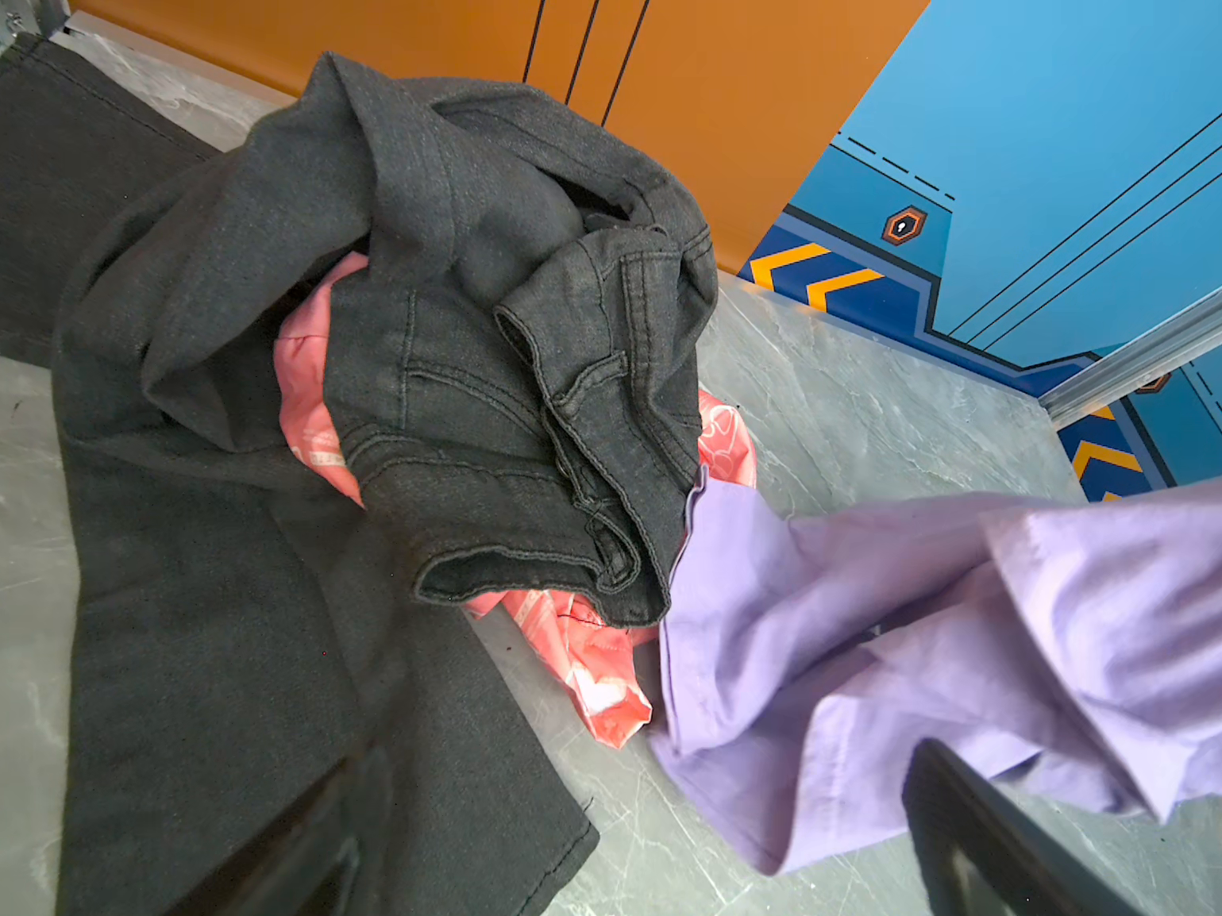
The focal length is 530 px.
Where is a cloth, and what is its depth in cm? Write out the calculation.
Pixel: (260, 652)
Opposite edges: (70, 503), (682, 504)
Apparent size = √((682 - 70)² + (504 - 503)²) = 612 px
Real size ≈ 29.8 cm
Distance = focal length × real size / apparent size = 530 × 29.8 / 612 = 25.8 cm
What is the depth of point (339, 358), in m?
0.23
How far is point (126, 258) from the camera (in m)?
0.21
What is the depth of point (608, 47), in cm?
43.9
